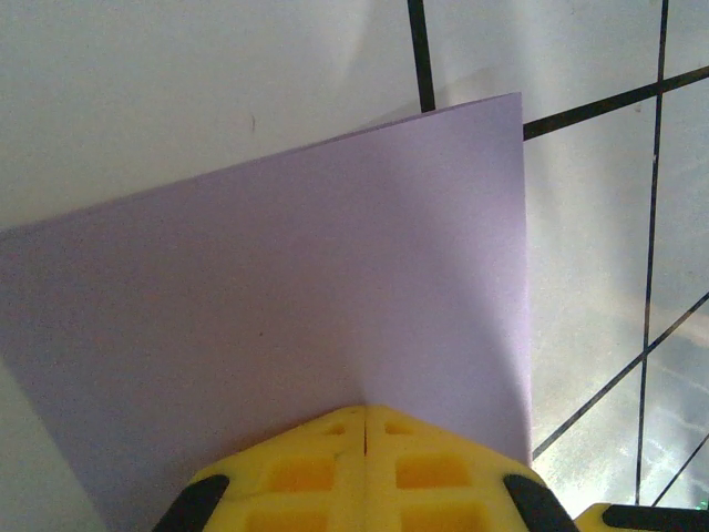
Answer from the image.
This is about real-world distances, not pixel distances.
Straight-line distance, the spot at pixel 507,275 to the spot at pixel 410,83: 2in.
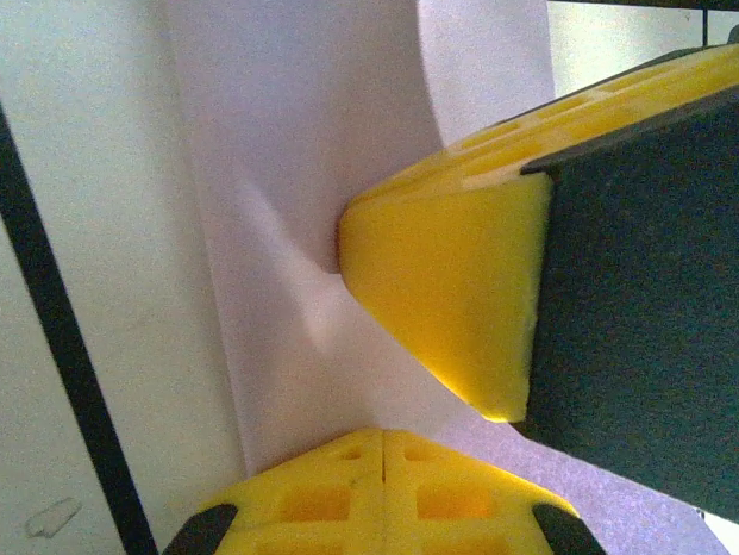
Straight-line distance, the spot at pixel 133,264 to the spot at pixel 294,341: 1in.
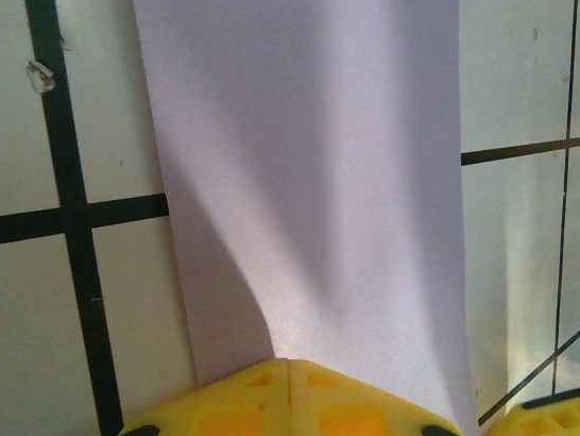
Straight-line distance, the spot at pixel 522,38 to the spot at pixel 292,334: 5in.
